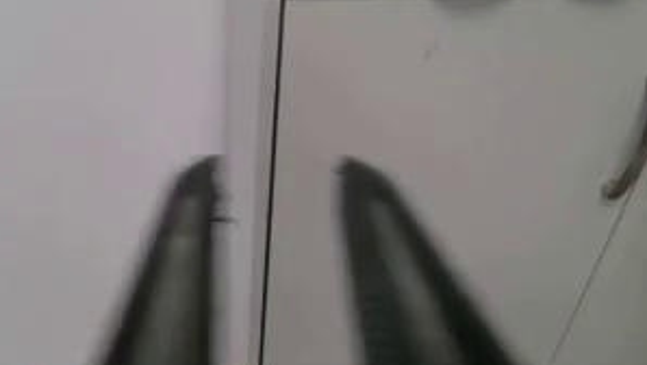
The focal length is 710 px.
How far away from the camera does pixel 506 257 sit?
18.86 inches

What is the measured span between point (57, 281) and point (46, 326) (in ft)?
0.249

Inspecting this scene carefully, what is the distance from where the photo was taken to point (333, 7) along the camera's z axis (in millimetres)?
341

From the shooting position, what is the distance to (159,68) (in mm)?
616

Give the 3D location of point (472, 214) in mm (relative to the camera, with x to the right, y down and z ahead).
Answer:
(88, 19, 448)

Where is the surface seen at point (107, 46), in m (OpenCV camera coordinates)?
(-0.190, -0.119, 0.597)

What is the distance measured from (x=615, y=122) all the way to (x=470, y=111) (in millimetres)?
91

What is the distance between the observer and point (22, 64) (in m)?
0.591

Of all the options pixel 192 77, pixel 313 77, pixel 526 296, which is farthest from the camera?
pixel 192 77

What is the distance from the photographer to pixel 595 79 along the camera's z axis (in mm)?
405

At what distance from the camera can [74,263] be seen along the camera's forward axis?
0.729 metres

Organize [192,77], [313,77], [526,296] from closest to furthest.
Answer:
[313,77], [526,296], [192,77]

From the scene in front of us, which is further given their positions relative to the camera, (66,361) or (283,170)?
(66,361)

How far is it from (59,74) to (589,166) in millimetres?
431

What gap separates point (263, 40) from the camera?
34.1 centimetres

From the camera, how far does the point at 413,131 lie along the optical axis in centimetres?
39.7

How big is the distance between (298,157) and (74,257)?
428 millimetres

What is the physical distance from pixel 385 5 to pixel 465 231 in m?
0.169

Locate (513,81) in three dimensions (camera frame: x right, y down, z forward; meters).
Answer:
(0.098, -0.053, 0.393)

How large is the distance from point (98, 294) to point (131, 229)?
0.104 meters

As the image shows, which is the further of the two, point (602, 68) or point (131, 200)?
point (131, 200)

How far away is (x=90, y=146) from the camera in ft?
2.129
